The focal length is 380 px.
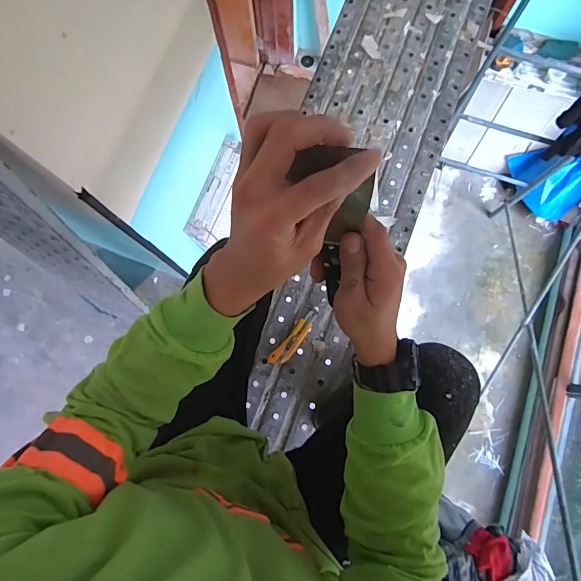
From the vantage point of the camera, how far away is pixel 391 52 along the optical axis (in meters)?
0.985

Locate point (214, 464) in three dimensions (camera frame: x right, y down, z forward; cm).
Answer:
(-9.7, 22.1, 48.9)

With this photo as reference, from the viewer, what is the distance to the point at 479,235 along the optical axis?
245.3 cm

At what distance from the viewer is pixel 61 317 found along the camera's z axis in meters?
2.358

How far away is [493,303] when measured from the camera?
2395mm

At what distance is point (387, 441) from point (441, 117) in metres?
0.877

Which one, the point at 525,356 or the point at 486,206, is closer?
the point at 525,356

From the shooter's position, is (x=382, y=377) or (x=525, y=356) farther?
(x=525, y=356)

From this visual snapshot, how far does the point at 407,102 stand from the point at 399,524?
94.4 centimetres

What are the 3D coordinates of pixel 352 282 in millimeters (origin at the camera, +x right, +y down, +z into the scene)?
(52, -7, 319)

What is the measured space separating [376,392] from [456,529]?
117.2 centimetres

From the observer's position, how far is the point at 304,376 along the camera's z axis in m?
0.872

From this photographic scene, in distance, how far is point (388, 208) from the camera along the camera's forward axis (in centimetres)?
92.5

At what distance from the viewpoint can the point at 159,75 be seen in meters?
1.341

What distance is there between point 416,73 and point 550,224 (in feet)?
6.165

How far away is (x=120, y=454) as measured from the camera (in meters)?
0.352

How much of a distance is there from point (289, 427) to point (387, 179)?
2.062ft

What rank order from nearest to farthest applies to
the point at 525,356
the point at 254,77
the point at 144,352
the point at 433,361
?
the point at 144,352 → the point at 433,361 → the point at 525,356 → the point at 254,77

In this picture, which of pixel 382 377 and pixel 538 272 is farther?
pixel 538 272

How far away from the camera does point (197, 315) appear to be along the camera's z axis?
0.324 metres

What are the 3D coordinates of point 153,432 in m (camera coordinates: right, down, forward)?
(-0.145, 0.150, 0.406)

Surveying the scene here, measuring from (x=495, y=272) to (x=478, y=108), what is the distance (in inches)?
37.89

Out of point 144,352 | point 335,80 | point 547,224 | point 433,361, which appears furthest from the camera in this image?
point 547,224
